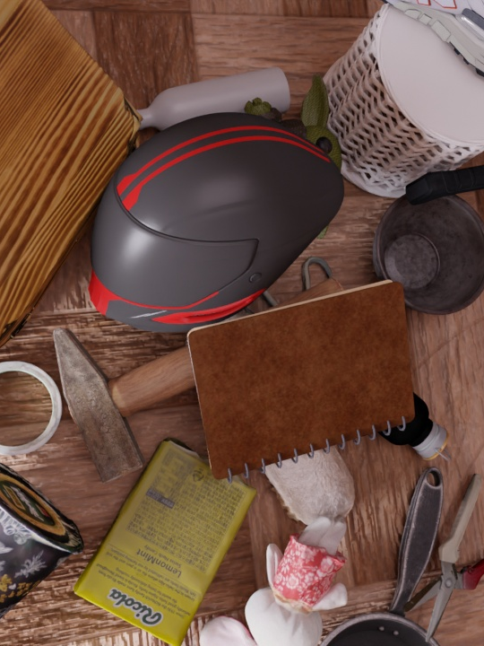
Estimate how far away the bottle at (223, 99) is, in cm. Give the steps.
Opposite edges: (138, 112), (289, 88)
Physical size ≈ 16.9 cm
Apparent size = sqrt((289 - 138)^2 + (112 - 88)^2) = 153 px
Focal length ≈ 820 px
Distance = focal length * physical size / apparent size = 820 * 16.9 / 153 = 90.6 cm
